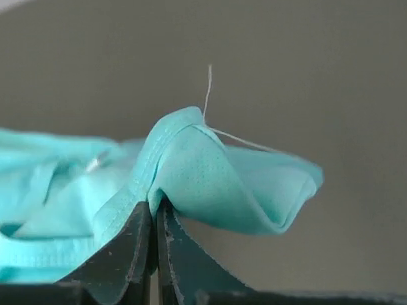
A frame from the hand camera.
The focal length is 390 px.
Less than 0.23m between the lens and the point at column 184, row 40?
No.
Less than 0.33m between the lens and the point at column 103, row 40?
No.
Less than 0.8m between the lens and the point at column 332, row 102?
Yes.
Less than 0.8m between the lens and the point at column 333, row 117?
Yes.
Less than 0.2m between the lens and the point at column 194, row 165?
Yes.
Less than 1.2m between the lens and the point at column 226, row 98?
Yes.
